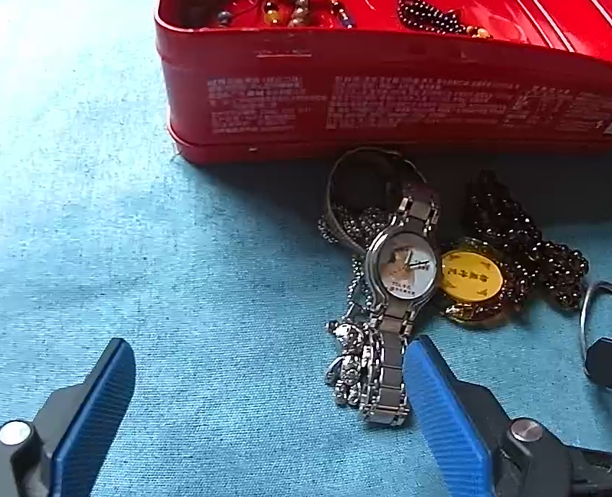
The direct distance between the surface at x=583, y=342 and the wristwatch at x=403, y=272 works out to 9.1 cm.
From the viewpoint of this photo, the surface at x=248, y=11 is 22.3 cm away.
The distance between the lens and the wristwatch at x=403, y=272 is 15.4 cm.
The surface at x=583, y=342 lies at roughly 16.0 cm from the camera.
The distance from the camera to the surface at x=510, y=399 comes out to 14.9 cm.
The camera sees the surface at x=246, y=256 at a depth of 16.3 cm.
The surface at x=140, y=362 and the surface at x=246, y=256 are 5.5 cm apart.
